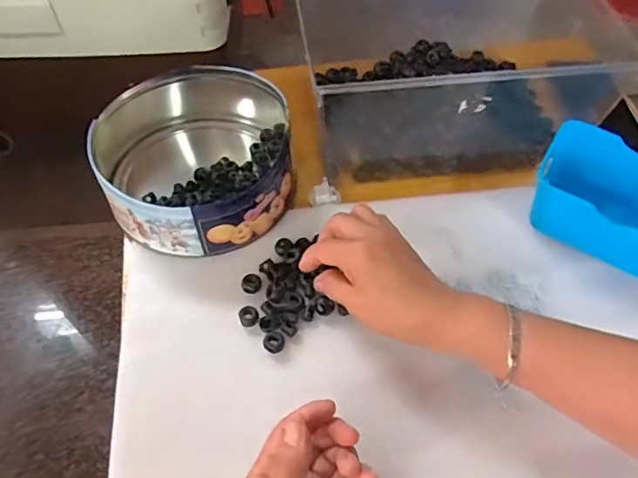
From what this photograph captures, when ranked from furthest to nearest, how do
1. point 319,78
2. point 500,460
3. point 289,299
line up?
point 319,78 > point 289,299 > point 500,460

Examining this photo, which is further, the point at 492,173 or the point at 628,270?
the point at 492,173

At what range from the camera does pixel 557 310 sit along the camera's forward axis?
456 mm

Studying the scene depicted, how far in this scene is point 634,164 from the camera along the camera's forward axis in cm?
49.0

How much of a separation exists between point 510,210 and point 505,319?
19.0 cm

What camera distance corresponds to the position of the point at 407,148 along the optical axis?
546 millimetres

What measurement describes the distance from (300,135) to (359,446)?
30.8cm

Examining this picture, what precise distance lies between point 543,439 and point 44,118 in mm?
1084

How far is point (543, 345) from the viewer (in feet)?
1.11

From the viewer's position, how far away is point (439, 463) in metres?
0.39

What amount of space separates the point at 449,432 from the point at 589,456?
9.9 centimetres

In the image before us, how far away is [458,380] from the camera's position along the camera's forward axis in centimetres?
41.4

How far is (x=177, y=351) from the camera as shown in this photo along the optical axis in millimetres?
427

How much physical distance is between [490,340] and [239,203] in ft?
0.86

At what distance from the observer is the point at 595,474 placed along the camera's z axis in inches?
14.66

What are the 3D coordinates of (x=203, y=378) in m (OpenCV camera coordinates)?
(-0.092, 0.112, 0.416)

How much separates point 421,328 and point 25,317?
0.91m

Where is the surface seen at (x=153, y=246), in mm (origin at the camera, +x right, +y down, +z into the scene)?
(-154, 7, 483)

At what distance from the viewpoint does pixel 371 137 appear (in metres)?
0.55

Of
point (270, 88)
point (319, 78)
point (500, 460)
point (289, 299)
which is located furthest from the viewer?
point (319, 78)

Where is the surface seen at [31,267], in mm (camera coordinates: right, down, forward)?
(-586, 58, 1061)

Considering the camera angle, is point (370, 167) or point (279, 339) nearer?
point (279, 339)
